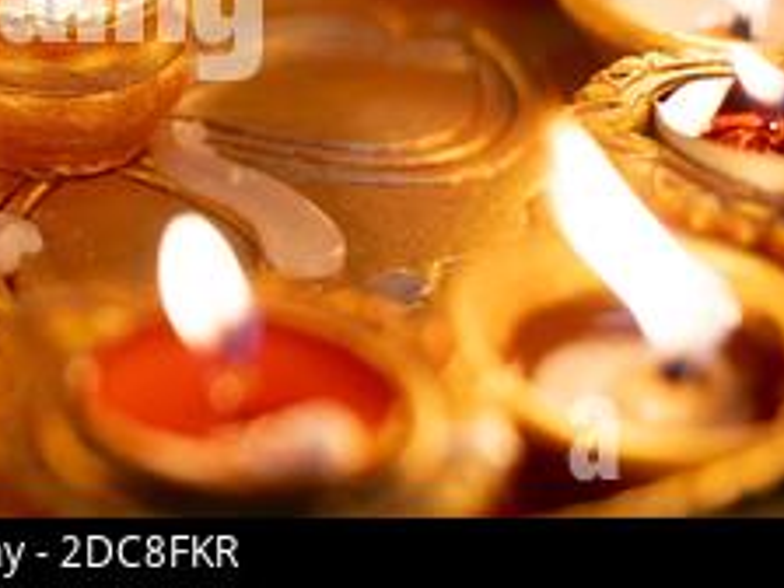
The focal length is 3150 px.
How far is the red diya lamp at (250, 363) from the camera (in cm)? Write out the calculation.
Endpoints: (156, 252), (398, 455)
Real size ~ 3.9 cm
Size in the image = sqrt((398 - 156)**2 + (455 - 252)**2) = 316 px
Distance from the camera = focal length * real size / size in the image = 3150 * 3.9 / 316 = 38.9 cm
